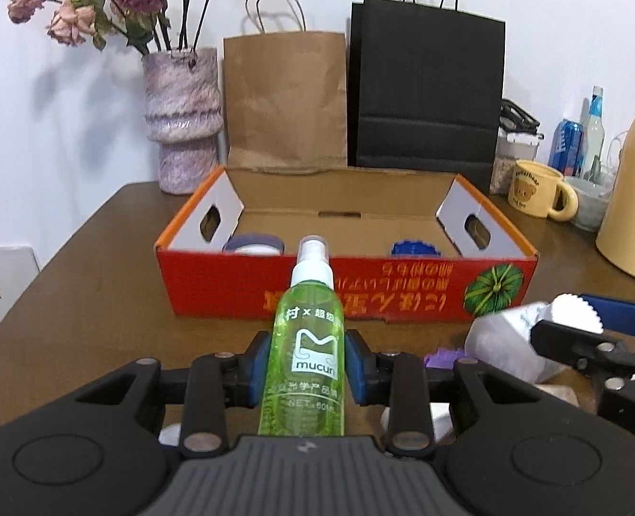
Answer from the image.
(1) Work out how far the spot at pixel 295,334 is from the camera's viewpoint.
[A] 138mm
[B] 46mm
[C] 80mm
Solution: [A]
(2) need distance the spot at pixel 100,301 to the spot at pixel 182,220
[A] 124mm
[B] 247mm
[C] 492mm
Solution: [A]
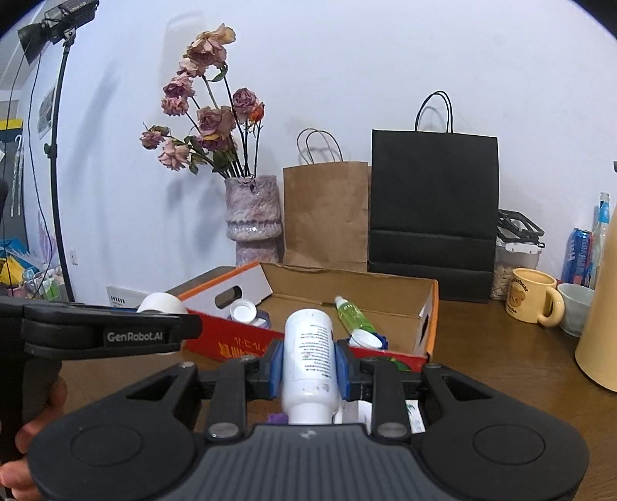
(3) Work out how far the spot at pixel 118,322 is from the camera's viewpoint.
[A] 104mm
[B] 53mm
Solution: [A]
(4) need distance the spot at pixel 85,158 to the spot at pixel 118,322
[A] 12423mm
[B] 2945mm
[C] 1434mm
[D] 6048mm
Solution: [C]
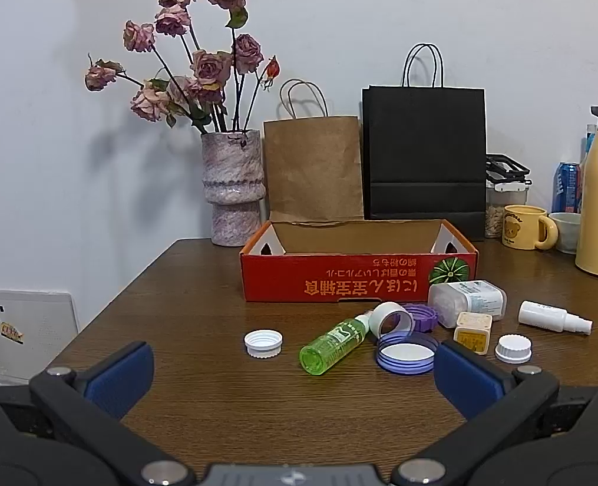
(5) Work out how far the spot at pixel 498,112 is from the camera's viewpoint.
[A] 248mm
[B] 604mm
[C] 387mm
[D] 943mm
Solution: [D]
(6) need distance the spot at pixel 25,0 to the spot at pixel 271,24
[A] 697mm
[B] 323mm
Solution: [A]
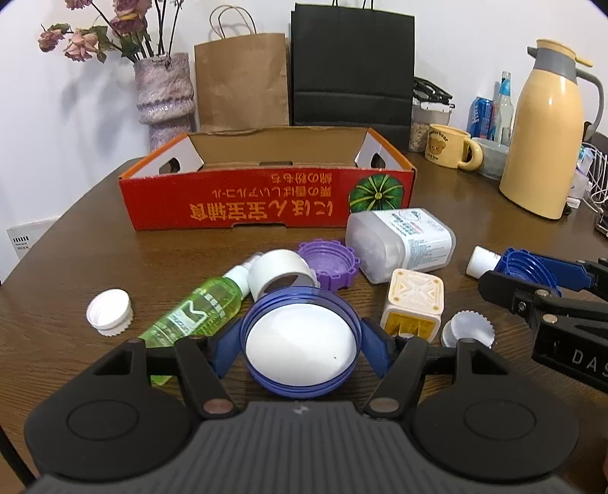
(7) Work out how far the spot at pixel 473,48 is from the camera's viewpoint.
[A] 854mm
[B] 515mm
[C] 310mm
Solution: [B]
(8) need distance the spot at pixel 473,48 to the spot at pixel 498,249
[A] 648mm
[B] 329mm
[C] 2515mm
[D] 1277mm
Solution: [A]
